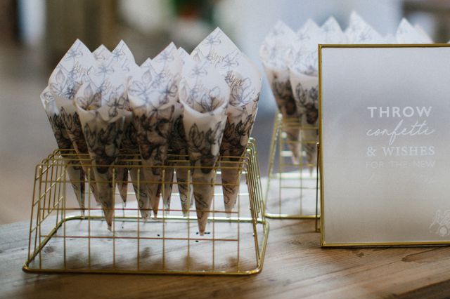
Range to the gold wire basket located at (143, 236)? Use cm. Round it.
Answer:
about 135 cm
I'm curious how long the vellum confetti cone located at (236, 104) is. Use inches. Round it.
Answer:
about 9 in
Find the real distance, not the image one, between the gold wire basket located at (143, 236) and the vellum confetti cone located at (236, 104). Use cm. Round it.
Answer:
about 22 cm
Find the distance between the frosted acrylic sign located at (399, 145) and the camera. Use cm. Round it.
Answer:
about 129 cm
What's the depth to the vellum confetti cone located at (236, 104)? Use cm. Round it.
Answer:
about 126 cm
